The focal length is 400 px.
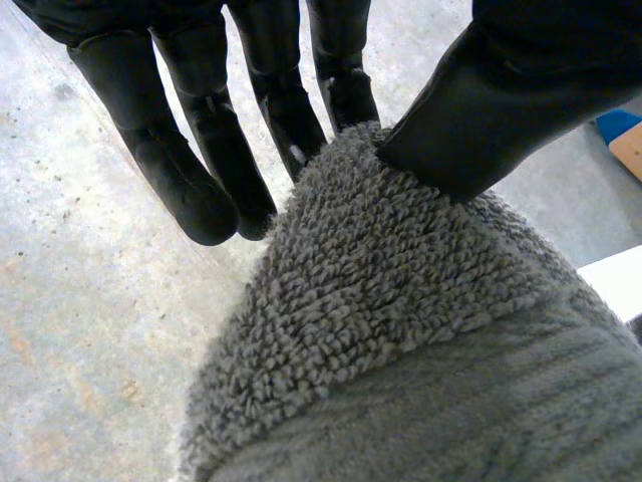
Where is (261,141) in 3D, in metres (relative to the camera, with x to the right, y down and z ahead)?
(-0.147, -0.251, 0.956)

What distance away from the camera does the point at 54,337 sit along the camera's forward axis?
697mm

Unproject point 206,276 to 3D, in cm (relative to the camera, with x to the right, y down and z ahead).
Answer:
(-23.6, 6.6, 80.3)

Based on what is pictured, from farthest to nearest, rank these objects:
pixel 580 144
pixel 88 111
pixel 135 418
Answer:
pixel 580 144 > pixel 88 111 > pixel 135 418

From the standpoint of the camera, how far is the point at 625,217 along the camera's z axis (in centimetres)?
105.4

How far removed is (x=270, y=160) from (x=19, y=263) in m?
0.545

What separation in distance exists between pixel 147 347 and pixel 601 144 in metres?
1.275

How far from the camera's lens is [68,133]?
841mm

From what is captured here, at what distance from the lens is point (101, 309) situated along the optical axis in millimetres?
732

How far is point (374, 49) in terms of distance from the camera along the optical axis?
42.65 inches

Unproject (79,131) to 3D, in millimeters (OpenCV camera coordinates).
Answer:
(-527, -247, 850)

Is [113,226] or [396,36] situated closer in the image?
[113,226]

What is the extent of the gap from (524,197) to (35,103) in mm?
1170

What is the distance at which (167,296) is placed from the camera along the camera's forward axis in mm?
769

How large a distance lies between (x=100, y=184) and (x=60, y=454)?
0.504 m

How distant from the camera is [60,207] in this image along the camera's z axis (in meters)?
0.782

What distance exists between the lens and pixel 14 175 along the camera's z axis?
2.568 ft

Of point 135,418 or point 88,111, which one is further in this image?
point 88,111

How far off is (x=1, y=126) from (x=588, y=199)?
4.618 ft

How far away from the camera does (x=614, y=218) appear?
1.046m

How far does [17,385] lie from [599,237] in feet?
4.313

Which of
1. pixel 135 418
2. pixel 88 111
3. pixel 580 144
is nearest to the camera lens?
pixel 135 418

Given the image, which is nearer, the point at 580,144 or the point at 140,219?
the point at 140,219
